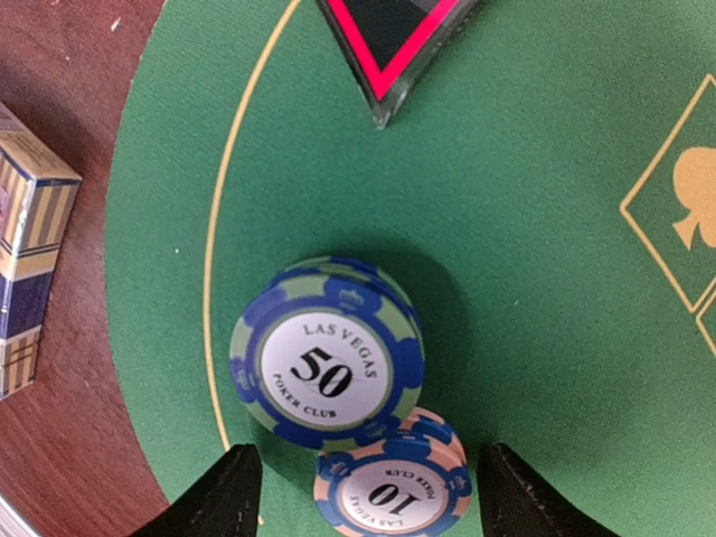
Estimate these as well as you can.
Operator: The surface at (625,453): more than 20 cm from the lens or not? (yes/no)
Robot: No.
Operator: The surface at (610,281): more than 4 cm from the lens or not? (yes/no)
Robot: Yes.
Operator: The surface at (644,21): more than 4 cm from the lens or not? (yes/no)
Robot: Yes.
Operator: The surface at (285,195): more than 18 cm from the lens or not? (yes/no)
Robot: No.
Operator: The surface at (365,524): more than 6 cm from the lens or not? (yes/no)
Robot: Yes.
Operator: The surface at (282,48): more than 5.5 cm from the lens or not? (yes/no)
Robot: Yes.
